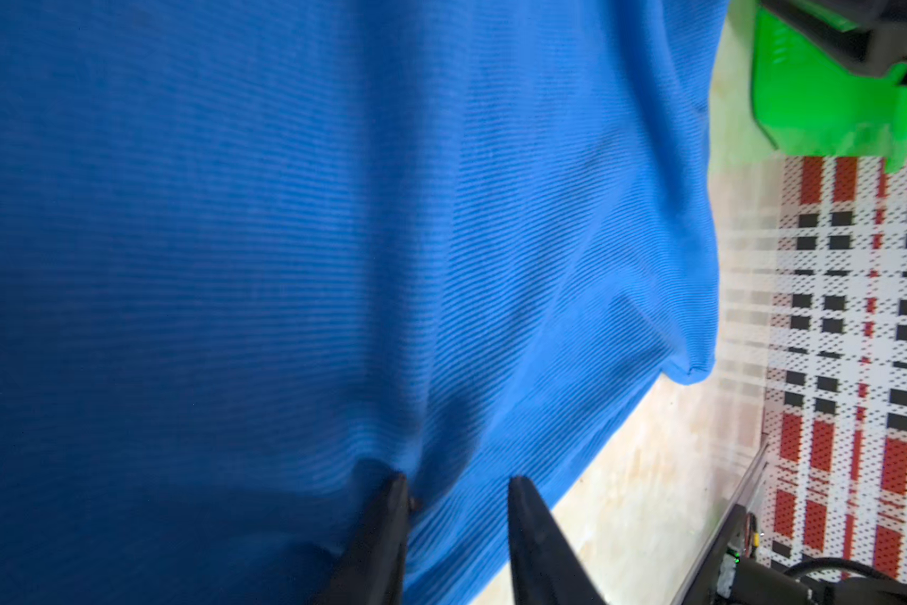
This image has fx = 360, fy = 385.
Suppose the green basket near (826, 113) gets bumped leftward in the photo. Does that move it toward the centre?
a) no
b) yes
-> b)
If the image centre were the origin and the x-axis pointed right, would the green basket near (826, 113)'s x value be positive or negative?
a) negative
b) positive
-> b)
